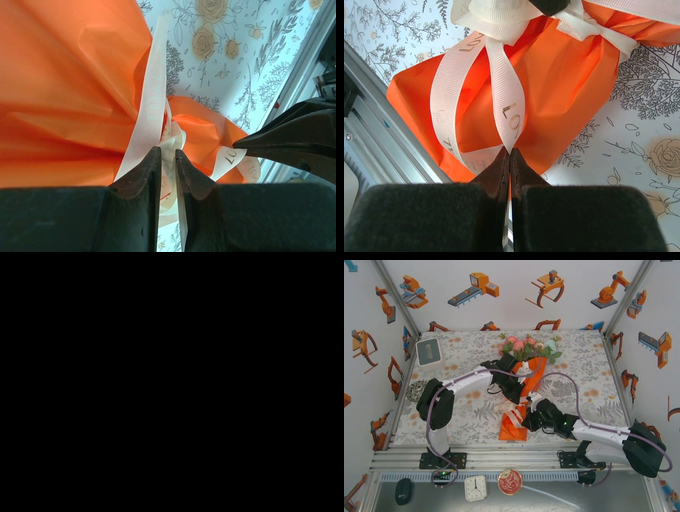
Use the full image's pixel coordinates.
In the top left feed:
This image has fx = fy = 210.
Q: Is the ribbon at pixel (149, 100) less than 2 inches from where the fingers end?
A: Yes
